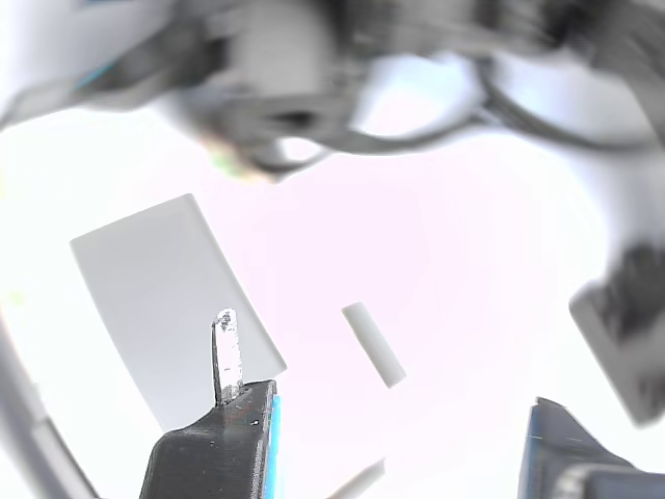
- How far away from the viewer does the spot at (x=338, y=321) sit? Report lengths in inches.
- 14.7 in
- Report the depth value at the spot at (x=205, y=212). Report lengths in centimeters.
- 36.0 cm
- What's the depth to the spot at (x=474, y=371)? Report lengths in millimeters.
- 411 mm
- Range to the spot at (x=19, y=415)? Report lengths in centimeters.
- 26.5 cm
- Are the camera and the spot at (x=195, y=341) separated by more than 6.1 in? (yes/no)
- yes
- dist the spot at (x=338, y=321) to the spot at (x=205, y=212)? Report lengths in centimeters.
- 8.9 cm
